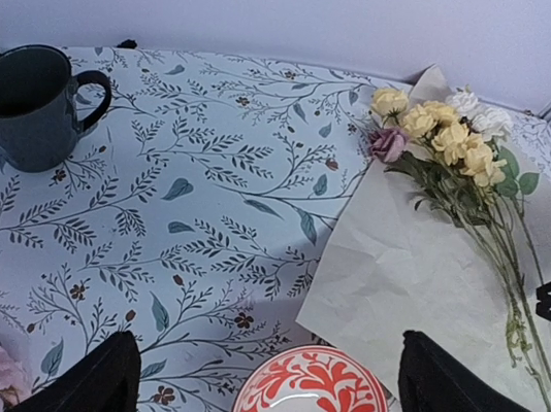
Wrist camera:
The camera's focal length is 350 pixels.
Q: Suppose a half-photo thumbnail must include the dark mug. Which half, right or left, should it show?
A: left
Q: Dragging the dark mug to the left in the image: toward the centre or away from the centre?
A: away from the centre
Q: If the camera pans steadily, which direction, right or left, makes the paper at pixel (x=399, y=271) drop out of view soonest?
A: left
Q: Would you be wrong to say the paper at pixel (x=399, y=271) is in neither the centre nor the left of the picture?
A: no
